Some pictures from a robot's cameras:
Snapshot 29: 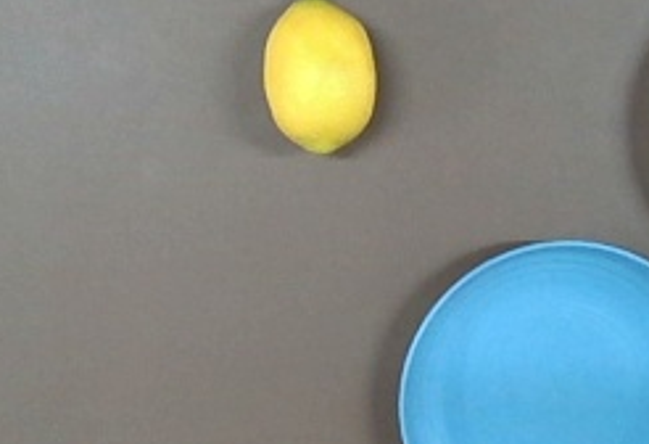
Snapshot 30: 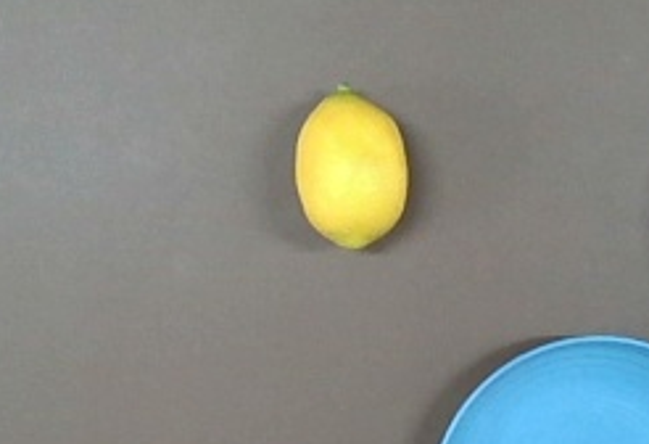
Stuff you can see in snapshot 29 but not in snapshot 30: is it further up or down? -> down
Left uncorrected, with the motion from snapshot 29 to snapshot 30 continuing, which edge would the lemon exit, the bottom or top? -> bottom
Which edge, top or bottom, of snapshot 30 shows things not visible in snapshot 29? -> top
